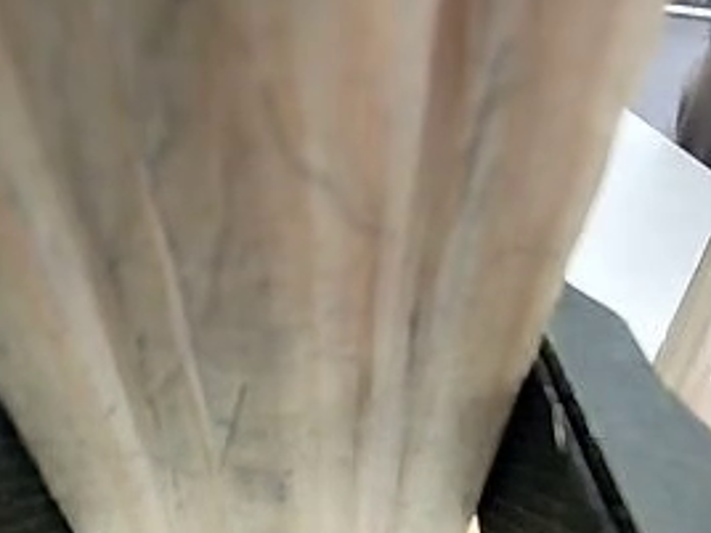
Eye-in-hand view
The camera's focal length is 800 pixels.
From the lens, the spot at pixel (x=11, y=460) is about 2.6 in away.
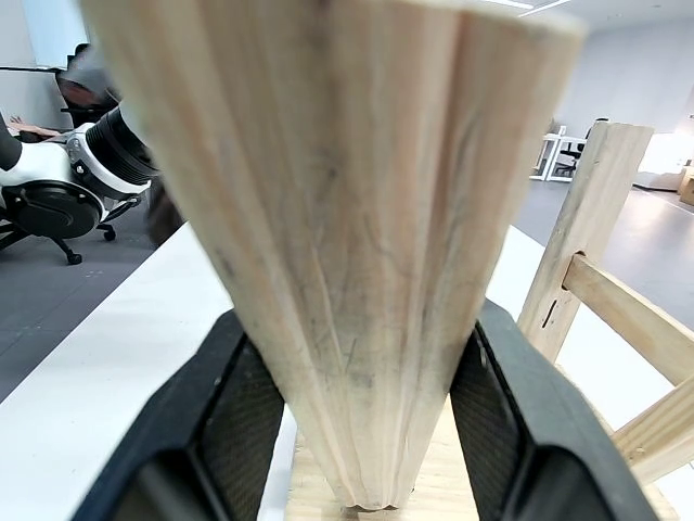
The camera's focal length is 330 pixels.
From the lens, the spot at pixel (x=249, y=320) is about 2.4 in away.
